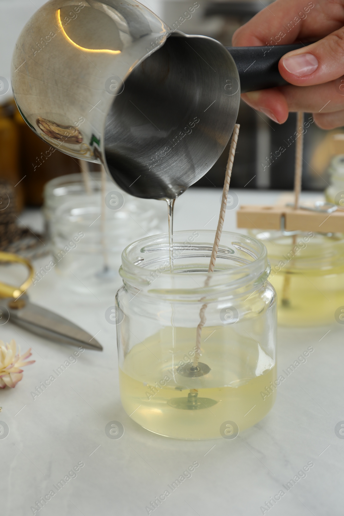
What is the true 3D distance from pixel (246, 341) to the jar rim at (180, 282)?
Answer: 4.7 centimeters
From the glass jar at (170, 335), how far is the scissor blade at (51, 326)?
Answer: 7.7 centimeters
Depth reading at the black pot handle at (260, 65)?
Answer: 34.0 centimeters
Checking: how far is the black pot handle at (260, 65) from pixel (317, 56)?
Answer: 3.7 centimeters
Pixel (317, 56): how much farther than the jar rim at (180, 282)?
Answer: 5.9 centimeters
